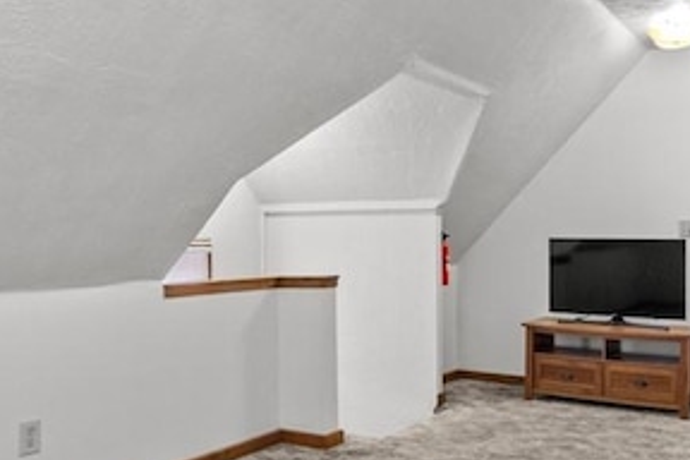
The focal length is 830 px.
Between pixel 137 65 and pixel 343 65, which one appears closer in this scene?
pixel 137 65

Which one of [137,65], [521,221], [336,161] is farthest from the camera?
[521,221]

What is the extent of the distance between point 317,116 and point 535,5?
1519 mm

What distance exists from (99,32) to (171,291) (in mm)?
1801

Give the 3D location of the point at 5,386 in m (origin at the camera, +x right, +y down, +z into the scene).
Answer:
(-1.41, 0.67, 3.55)

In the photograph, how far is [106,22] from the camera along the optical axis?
2848mm

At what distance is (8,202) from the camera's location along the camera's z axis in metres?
3.23

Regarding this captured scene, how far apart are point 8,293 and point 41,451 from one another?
0.71m

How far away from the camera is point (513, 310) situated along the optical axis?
706 centimetres

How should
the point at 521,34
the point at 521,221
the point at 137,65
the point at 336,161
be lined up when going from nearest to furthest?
the point at 137,65
the point at 521,34
the point at 336,161
the point at 521,221

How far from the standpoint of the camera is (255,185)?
649 cm

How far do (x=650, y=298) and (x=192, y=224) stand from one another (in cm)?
372

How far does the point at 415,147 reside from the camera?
5.56m

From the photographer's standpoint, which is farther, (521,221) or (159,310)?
(521,221)

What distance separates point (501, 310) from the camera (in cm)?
712

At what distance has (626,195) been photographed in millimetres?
6538

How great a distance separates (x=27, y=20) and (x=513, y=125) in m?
3.92

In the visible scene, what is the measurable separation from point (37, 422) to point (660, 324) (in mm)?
4594

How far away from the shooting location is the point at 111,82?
10.2 feet

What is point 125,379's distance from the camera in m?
4.08

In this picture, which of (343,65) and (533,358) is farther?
(533,358)

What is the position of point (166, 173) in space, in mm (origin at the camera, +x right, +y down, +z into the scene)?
(-777, -236, 3779)

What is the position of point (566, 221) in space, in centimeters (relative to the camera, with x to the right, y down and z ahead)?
(185, -6, 680)
